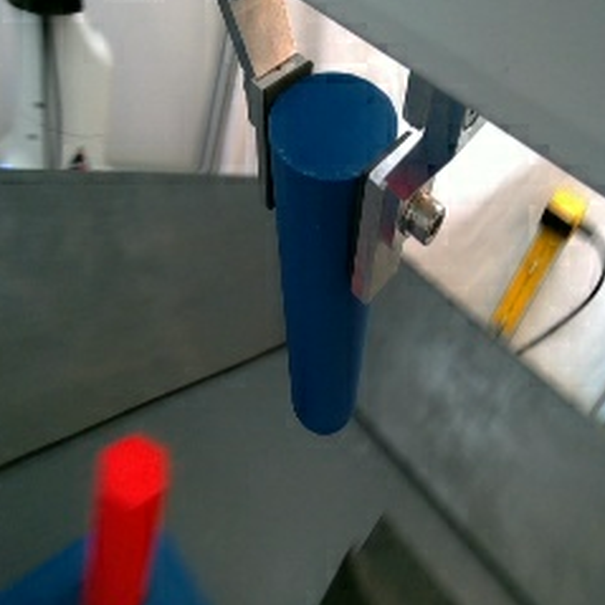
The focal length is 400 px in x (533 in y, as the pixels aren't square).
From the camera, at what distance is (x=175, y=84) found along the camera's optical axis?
3.052ft

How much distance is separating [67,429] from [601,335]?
28.13 inches

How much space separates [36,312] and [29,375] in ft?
0.15

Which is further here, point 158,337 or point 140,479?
point 158,337

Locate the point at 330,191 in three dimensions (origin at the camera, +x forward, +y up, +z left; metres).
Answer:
(0.117, 0.024, -0.008)

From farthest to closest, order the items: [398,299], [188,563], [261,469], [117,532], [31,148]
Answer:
1. [398,299]
2. [31,148]
3. [261,469]
4. [188,563]
5. [117,532]

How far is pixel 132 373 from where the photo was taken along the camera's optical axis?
0.45 m

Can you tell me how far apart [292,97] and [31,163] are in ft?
1.73

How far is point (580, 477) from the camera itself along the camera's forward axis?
509 mm

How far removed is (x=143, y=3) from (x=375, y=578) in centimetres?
89.3

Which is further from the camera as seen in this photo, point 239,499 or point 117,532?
point 239,499

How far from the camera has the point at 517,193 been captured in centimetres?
62.4

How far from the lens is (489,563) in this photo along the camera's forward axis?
19.63 inches

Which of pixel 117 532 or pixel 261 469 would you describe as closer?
pixel 117 532

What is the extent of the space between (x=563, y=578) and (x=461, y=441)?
0.524ft

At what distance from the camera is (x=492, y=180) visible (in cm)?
64.3

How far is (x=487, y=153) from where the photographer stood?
2.122ft

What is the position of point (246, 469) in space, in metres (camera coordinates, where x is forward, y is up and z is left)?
(0.460, -0.146, 0.065)

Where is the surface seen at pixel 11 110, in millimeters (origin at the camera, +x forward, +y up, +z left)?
(673, 248, 500)

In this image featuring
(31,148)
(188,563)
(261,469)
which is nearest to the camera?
(188,563)

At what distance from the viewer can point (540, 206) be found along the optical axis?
61.0 centimetres

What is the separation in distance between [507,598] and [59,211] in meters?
0.61

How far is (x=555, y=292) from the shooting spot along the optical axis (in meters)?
0.62
